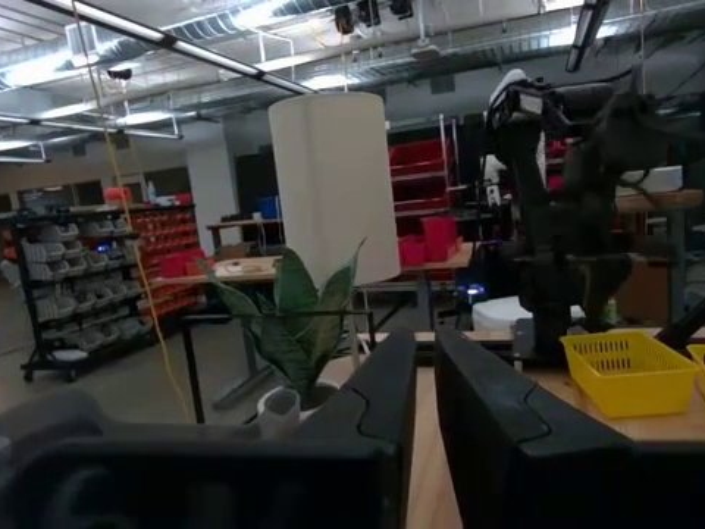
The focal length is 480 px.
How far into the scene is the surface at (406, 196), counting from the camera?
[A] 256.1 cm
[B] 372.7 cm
B
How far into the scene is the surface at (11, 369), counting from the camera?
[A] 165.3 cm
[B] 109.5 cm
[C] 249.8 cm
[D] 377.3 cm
D
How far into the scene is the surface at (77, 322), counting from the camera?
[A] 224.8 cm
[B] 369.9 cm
B
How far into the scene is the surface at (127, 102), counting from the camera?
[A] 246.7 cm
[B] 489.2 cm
B
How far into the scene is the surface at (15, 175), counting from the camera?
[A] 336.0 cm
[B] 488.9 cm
B
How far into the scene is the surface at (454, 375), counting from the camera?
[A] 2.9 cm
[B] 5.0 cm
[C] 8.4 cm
C
